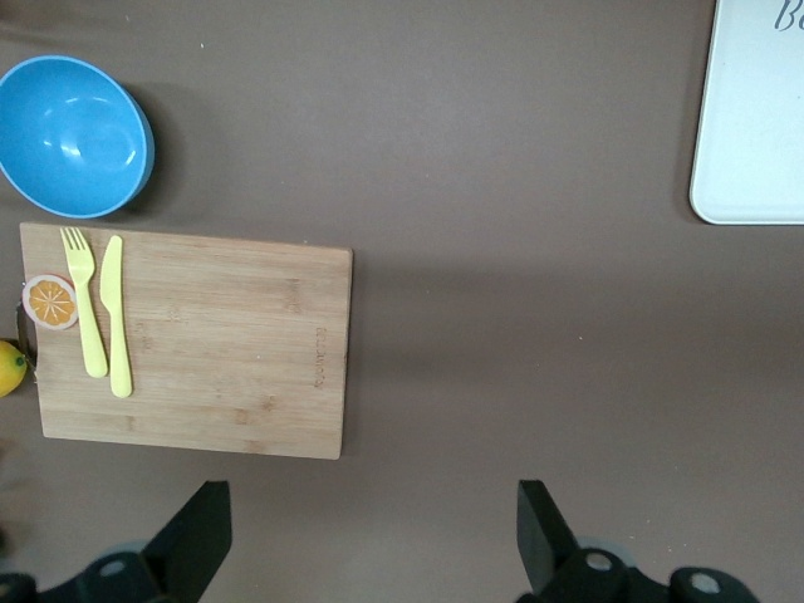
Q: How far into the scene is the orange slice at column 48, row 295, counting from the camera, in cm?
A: Roughly 48.9 centimetres.
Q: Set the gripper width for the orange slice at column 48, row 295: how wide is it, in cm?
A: Roughly 5.4 centimetres.
